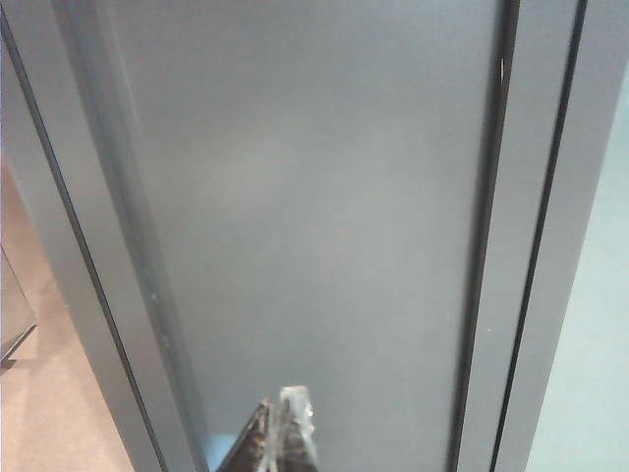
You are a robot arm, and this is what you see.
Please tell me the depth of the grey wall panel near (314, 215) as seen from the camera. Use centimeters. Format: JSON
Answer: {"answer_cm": 25.7}
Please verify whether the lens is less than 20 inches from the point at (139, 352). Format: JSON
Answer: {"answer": true}
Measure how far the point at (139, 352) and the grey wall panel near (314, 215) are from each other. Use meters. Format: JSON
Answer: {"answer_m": 0.150}
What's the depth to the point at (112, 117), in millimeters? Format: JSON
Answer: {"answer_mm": 222}
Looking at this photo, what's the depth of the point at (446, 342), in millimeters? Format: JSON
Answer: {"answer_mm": 302}
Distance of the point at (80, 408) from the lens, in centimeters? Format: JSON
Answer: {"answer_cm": 125.2}
